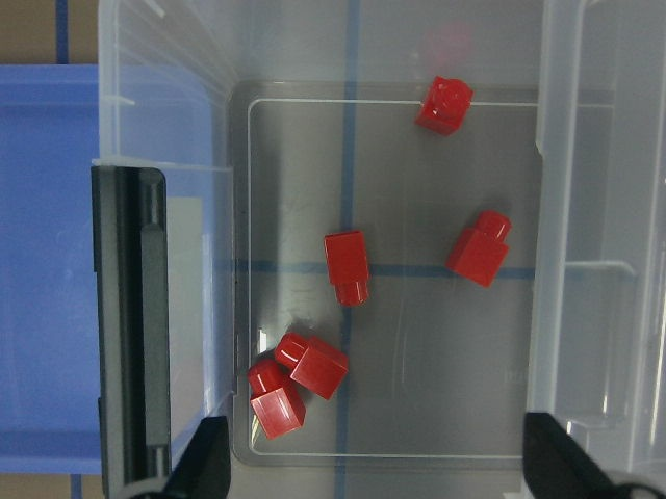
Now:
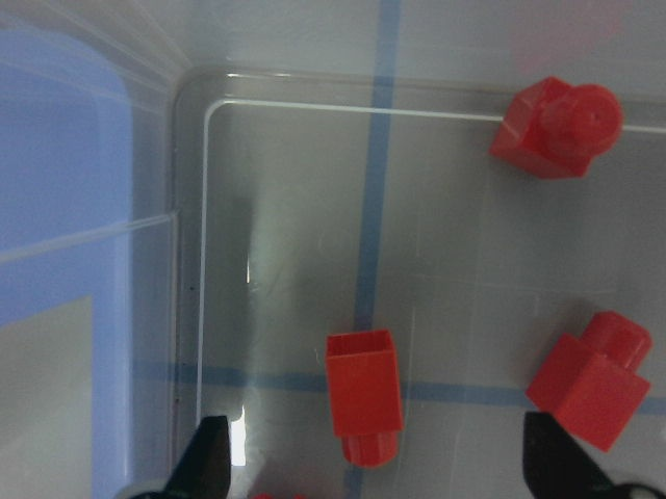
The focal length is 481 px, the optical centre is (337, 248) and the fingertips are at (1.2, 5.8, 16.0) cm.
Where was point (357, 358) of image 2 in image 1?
[341, 238]
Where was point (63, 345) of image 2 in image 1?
[189, 221]
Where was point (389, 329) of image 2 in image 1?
[361, 229]
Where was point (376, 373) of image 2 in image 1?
[352, 246]
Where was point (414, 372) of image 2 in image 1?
[377, 258]
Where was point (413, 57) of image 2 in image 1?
[366, 69]
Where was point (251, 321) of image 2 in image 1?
[279, 230]
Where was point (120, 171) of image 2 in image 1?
[207, 138]
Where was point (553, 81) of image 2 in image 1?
[439, 78]
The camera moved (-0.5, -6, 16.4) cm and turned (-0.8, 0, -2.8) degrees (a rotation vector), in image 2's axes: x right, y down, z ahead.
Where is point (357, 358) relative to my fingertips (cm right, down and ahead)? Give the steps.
Match in image 1: (341, 238)
Lens distortion: small
Without the rotation = (341, 238) rotated by (0.8, 0, 2.8) degrees = (342, 231)
Shift in y = 231 - 358 = -127 px
Pixels from centre = 231 - 248 = -17 px
Depth = (focal length * move down - pixels from centre * move ahead) / shift = (481 * (-6) - (-17) * 16.4) / (-127) = (-2886 - (-278.8)) / (-127) = -2607.2 / (-127) = 20.5 cm
Right of the camera = (x - centre x) * depth / focal length = (357 - 337) * 20.5 / 481 = 0.9 cm
Down from the camera = (y - centre y) * depth / focal length = (358 - 248) * 20.5 / 481 = 4.7 cm
Offset = (right, down, depth) - fingertips = (0.9, 4.7, 20.5) - (1.2, 5.8, 16.0) = (-0.3, -1.1, 4.5) cm
Between the fingers? no
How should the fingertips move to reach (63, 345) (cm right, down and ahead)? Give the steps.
Match in image 1: (189, 221)
Lens distortion: small
Without the rotation = (189, 221) rotated by (0.8, 0, 2.8) degrees = (191, 207)
Shift in y = 207 - 345 = -138 px
Pixels from centre = 207 - 248 = -41 px
Depth = (focal length * move down - pixels from centre * move ahead) / shift = (481 * (-6) - (-41) * 16.4) / (-138) = (-2886 - (-672.4)) / (-138) = -2213.6 / (-138) = 16.0 cm
Right of the camera = (x - centre x) * depth / focal length = (63 - 337) * 16.0 / 481 = -9.1 cm
Down from the camera = (y - centre y) * depth / focal length = (345 - 248) * 16.0 / 481 = 3.2 cm
Offset = (right, down, depth) - fingertips = (-9.1, 3.2, 16.0) - (1.2, 5.8, 16.0) = (-10.3, -2.6, 0.0) cm
Between the fingers? no
